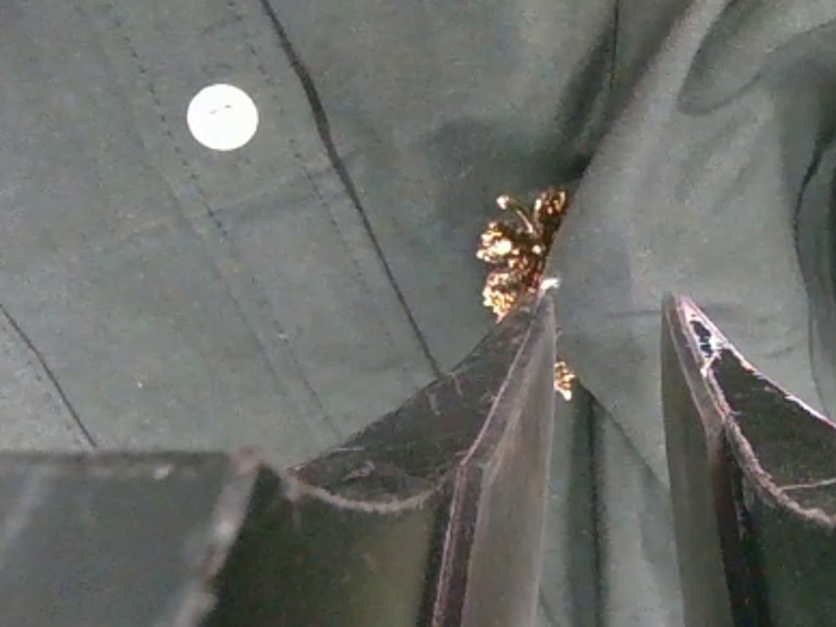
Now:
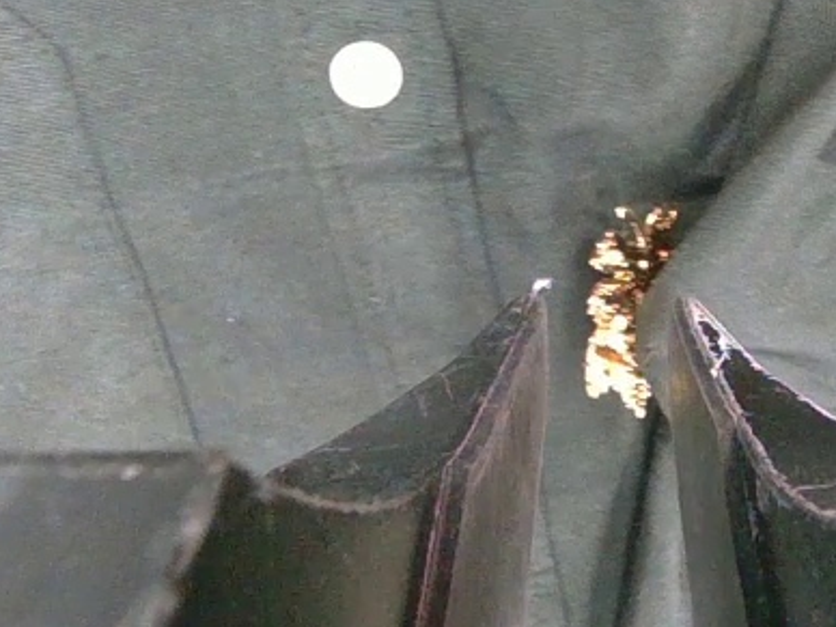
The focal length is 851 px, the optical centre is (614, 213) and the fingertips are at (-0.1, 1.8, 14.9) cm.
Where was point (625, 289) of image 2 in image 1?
[521, 276]
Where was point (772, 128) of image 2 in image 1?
[628, 91]
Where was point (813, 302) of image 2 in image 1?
[712, 253]
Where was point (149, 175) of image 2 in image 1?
[22, 256]
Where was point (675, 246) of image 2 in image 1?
[560, 224]
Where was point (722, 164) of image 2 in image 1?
[597, 137]
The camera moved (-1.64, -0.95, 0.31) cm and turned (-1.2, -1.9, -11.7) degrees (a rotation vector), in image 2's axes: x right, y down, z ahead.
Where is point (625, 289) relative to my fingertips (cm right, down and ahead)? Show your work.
Match in image 1: (521, 276)
Lens distortion: small
Corrected for the turn = (521, 276) rotated by (1.2, 1.9, 11.7) degrees = (540, 241)
Parallax in x = 540 - 625 = -85 px
Pixels from centre = 540 - 614 = -74 px
Depth = (focal length × move right - pixels from centre × move ahead) / parallax = (851 × (-1.64) - (-74) × 0.31) / (-85) = (-1395.64 - (-22.94)) / (-85) = -1372.7 / (-85) = 16.1 cm
Right of the camera = (x - centre x) × depth / focal length = (625 - 614) × 16.1 / 851 = 0.2 cm
Down from the camera = (y - centre y) × depth / focal length = (289 - 213) × 16.1 / 851 = 1.4 cm
From the fingertips = (right, down, depth) - fingertips = (0.2, 1.4, 16.1) - (-0.1, 1.8, 14.9) = (0.3, -0.4, 1.2) cm
Would the fingertips close on that exact spot? maybe
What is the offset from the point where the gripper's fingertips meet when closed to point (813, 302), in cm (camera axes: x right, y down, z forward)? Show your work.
Match in image 1: (712, 253)
Lens distortion: small
Corrected for the turn = (712, 253) rotated by (1.2, 1.9, 11.7) degrees = (732, 257)
Parallax in x = 732 - 813 = -81 px
Pixels from centre = 732 - 614 = 118 px
Depth = (focal length × move right - pixels from centre × move ahead) / parallax = (851 × (-1.64) - 118 × 0.31) / (-81) = (-1395.64 - 36.58) / (-81) = -1432.22 / (-81) = 17.7 cm
Right of the camera = (x - centre x) × depth / focal length = (813 - 614) × 17.7 / 851 = 4.1 cm
Down from the camera = (y - centre y) × depth / focal length = (302 - 213) × 17.7 / 851 = 1.9 cm
From the fingertips = (right, down, depth) - fingertips = (4.1, 1.9, 17.7) - (-0.1, 1.8, 14.9) = (4.2, 0.1, 2.8) cm
Would the fingertips close on that exact spot? no
